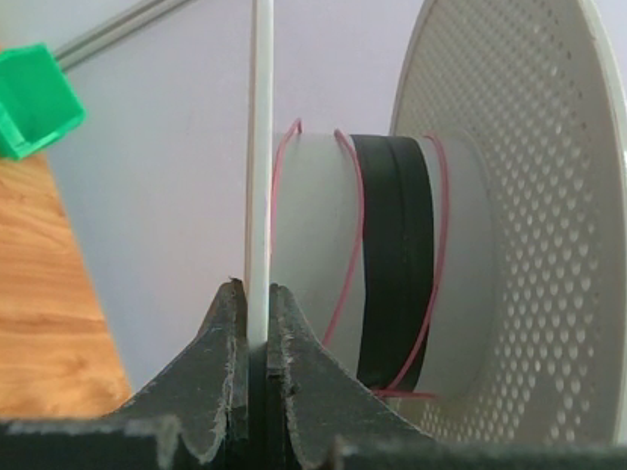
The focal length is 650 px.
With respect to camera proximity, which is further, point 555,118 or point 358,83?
point 358,83

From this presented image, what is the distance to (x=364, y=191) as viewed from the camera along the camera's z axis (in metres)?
0.17

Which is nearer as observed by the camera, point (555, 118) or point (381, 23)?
point (555, 118)

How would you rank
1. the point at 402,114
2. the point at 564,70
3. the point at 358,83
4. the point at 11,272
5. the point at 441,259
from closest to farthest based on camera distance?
the point at 564,70, the point at 441,259, the point at 402,114, the point at 11,272, the point at 358,83

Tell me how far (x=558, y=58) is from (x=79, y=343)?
74.1 cm

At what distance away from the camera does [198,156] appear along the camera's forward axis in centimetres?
97.3

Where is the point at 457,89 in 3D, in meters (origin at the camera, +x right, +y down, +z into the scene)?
(0.042, -0.043, 0.197)

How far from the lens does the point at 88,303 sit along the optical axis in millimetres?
848

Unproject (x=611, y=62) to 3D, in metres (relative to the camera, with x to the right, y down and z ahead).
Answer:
(0.055, -0.032, 0.125)

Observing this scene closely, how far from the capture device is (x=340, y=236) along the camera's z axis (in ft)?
0.54

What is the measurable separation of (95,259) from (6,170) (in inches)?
8.82

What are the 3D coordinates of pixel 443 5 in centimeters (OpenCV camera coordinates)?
(4.1, -7.3, 21.0)

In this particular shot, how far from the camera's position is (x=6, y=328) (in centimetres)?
64.8

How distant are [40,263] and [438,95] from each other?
0.68 meters

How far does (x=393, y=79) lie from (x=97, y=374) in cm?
56.6

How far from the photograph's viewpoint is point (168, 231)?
3.162 feet

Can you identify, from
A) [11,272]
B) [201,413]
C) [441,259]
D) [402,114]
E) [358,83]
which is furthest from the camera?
[358,83]

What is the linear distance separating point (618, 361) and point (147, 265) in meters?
0.90

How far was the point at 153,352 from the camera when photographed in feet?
3.09

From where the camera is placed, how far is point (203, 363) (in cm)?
9.5

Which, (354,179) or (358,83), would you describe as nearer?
(354,179)

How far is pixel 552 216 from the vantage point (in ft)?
0.46

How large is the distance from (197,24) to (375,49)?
0.28m
